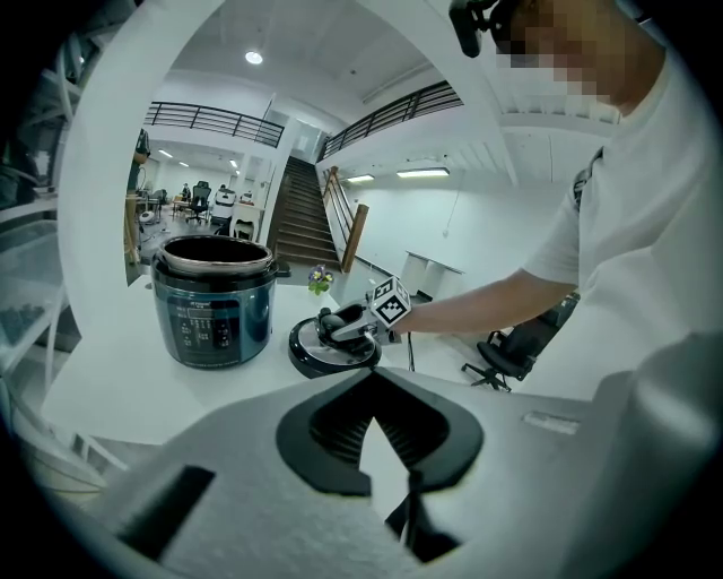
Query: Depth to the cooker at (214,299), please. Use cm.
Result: About 20 cm.
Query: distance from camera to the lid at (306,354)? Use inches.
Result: It's 14 in away.
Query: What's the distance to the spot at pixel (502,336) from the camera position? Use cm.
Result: Somewhere near 176 cm.
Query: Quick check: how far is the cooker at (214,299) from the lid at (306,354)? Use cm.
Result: I get 22 cm.
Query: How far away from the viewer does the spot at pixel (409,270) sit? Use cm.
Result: Roughly 304 cm from the viewpoint.
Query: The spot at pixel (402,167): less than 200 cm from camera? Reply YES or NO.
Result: NO
